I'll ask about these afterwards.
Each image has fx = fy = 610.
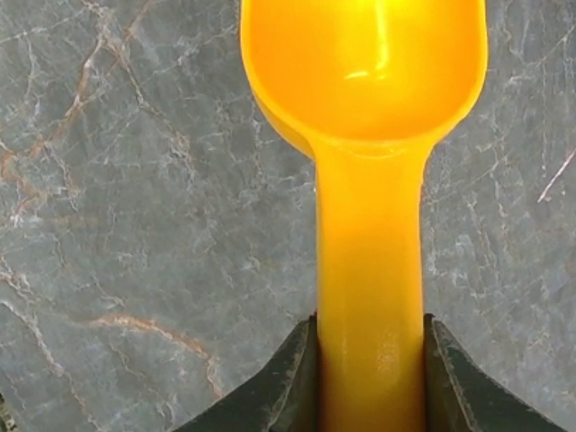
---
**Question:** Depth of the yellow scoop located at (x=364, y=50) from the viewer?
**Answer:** 0.166 meters

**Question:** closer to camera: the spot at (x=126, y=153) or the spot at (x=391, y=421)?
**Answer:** The spot at (x=391, y=421)

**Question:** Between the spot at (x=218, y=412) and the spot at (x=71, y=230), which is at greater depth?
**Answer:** The spot at (x=71, y=230)

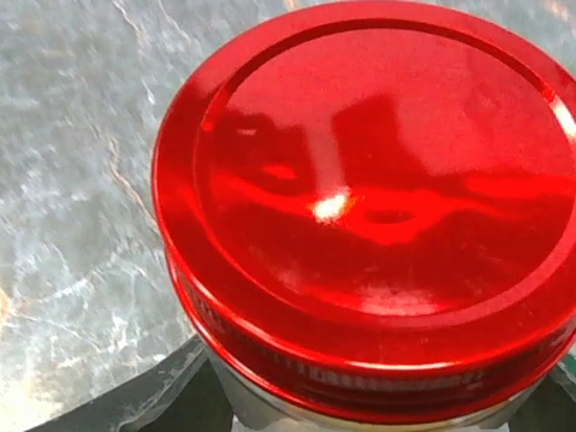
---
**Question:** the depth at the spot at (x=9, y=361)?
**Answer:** 0.222 meters

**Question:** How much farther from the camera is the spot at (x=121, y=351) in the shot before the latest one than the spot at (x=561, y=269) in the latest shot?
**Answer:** 0.307 meters

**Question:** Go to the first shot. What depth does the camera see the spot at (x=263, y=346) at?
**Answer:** 0.408 meters

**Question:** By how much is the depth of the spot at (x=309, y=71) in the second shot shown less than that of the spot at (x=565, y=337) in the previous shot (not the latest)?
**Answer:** 0.434 meters

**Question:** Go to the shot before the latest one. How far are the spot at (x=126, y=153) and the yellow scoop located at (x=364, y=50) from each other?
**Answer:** 0.188 meters

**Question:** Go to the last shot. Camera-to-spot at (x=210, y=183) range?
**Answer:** 0.077 meters

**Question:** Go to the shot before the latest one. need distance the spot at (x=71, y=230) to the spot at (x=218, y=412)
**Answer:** 0.262 meters

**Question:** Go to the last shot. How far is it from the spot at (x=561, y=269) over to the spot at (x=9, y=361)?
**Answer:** 0.204 meters

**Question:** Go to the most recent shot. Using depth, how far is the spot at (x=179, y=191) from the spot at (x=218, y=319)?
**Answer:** 0.016 meters

